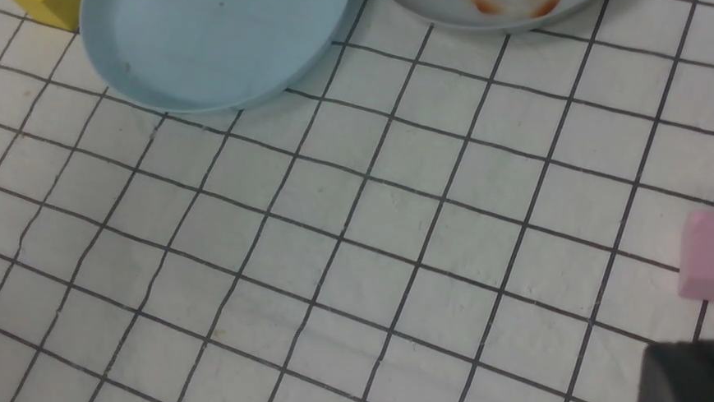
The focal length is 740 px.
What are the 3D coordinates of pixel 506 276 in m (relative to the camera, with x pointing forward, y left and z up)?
(0.391, -0.079, -0.040)

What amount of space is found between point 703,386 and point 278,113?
393mm

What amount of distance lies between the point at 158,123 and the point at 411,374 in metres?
0.231

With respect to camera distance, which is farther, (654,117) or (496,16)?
(496,16)

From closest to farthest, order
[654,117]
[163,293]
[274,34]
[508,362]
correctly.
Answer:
[508,362]
[654,117]
[163,293]
[274,34]

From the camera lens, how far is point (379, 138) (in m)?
0.442

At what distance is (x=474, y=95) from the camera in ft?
1.436

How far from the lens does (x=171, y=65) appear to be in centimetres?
49.7

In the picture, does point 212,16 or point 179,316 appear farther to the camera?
point 212,16

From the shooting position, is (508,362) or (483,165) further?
(483,165)

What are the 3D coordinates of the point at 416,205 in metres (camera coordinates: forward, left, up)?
(0.420, -0.034, -0.003)

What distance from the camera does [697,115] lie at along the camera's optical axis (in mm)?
400

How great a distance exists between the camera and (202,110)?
45.5cm

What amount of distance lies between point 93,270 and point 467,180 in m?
0.229

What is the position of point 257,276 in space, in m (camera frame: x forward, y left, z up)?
(0.427, 0.057, -0.043)

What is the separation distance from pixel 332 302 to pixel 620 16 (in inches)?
9.33

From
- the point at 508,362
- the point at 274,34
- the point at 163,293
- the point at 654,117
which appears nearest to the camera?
the point at 508,362

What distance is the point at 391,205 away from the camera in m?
0.423

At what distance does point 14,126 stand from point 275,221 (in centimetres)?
20.5

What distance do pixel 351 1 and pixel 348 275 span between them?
7.30 inches

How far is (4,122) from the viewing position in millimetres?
517

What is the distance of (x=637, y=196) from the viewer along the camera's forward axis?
0.391m

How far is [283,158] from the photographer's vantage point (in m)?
0.453
